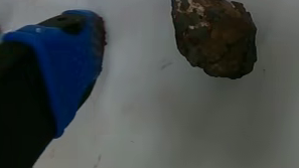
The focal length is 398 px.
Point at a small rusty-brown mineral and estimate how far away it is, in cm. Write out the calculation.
Pixel: (215, 34)
Opposite edges: (175, 36), (255, 36)
Apparent size = 255 − 175 = 80 px
Physical size ≈ 2.1 cm
Distance = focal length × physical size / apparent size = 398 × 2.1 / 80 = 10.4 cm
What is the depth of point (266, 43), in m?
0.12
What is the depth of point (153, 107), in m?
0.13
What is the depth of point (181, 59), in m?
0.12
